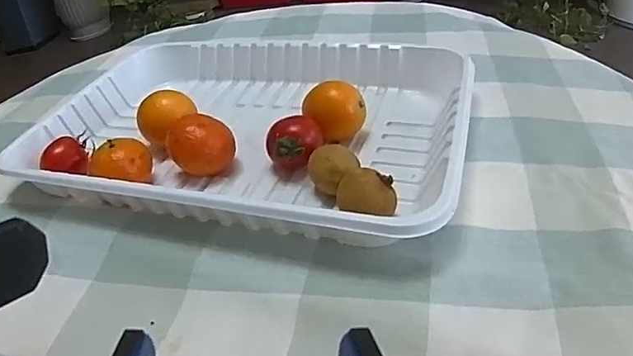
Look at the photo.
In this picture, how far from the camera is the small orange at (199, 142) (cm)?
That's 28 cm.

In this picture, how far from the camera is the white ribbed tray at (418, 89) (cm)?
That's 34 cm.

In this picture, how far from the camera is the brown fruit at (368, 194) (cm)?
That's 22 cm.

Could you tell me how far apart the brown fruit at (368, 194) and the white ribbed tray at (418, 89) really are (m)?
0.15 m

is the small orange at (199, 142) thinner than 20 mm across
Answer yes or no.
No.

